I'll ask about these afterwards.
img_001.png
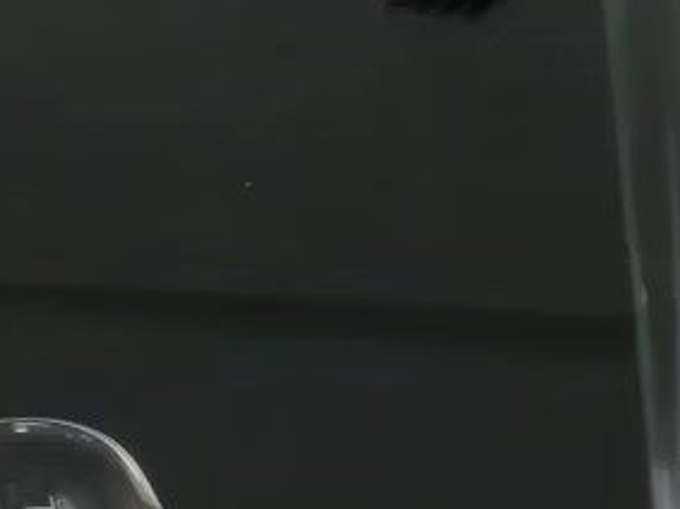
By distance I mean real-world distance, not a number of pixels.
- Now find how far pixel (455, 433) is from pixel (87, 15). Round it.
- 31 centimetres.
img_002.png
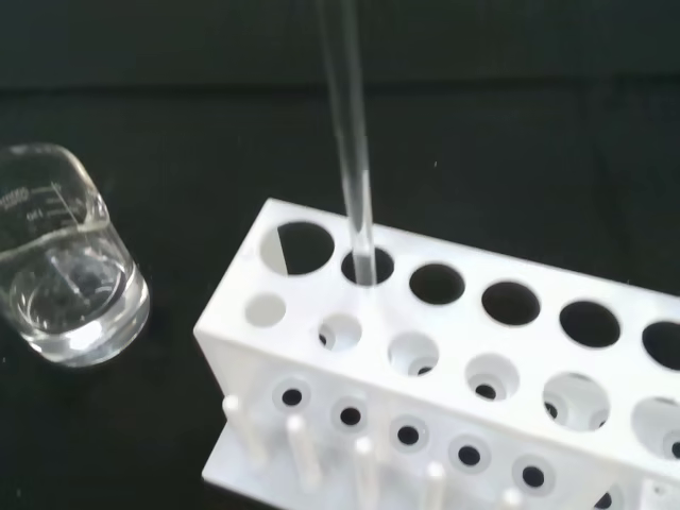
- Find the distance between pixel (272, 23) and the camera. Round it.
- 50 centimetres.
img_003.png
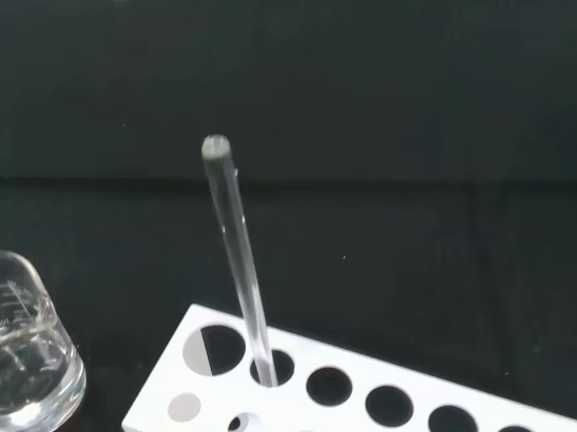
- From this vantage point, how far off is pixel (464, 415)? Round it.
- 29 centimetres.
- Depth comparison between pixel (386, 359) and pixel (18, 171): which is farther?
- Pixel (18, 171).
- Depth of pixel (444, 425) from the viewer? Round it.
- 29 centimetres.
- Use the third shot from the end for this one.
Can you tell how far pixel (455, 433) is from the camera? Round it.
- 46 centimetres.
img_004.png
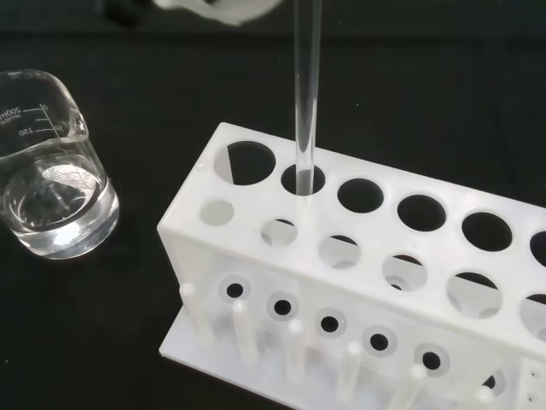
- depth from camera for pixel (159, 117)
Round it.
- 40 centimetres.
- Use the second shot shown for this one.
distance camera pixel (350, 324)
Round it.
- 25 centimetres.
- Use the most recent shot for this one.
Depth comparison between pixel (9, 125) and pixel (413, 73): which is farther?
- Pixel (413, 73).
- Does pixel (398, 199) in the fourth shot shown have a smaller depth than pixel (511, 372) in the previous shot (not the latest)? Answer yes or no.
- Yes.
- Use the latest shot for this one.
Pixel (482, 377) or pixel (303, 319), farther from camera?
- Pixel (303, 319).
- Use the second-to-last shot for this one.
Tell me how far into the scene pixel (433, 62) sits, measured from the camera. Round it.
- 62 centimetres.
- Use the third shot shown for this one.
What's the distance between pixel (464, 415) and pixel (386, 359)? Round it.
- 11 centimetres.
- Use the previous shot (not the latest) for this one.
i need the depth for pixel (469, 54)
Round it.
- 63 centimetres.
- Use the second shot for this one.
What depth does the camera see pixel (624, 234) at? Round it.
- 37 centimetres.
